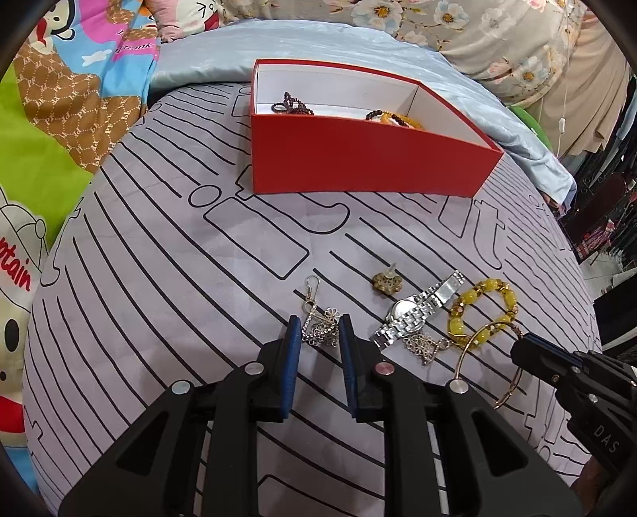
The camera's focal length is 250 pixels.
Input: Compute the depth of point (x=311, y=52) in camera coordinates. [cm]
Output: 35.8
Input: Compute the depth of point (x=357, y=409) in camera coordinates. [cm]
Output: 6.5
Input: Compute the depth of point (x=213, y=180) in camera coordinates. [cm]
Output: 17.8
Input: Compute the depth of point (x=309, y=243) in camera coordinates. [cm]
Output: 16.1
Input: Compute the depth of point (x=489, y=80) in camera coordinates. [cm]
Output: 75.2
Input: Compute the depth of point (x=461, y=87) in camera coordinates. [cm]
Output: 51.0
